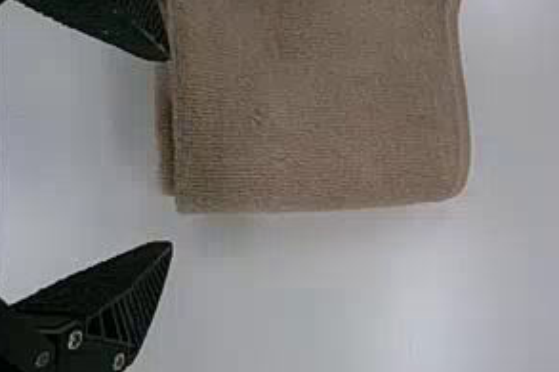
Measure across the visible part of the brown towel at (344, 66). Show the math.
True size ≈ 17.9 cm
Opposite edges: (166, 66), (460, 66)
Apparent size = 460 - 166 = 294 px
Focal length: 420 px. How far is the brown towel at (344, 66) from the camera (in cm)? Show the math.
Distance from the camera = focal length × true size / apparent size = 420 × 17.9 / 294 = 25.6 cm
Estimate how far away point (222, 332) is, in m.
0.251
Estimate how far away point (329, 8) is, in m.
0.248
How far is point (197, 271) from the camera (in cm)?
24.6
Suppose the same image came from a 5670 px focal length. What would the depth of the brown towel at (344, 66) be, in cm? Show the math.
Distance from the camera = focal length × true size / apparent size = 5670 × 17.9 / 294 = 345.2 cm
